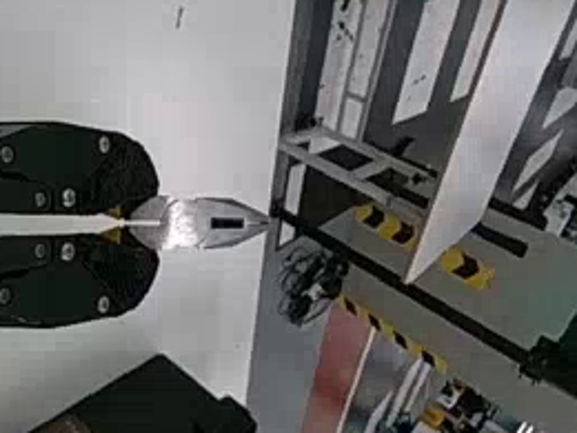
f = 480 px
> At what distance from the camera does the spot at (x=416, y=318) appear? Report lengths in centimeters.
269.4 cm
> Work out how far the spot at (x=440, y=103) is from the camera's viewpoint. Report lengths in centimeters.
292.0 cm
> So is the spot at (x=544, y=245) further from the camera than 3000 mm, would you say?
no
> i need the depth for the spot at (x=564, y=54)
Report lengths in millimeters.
5003 mm
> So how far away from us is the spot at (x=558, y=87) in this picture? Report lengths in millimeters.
5557 mm
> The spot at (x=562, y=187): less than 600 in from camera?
yes
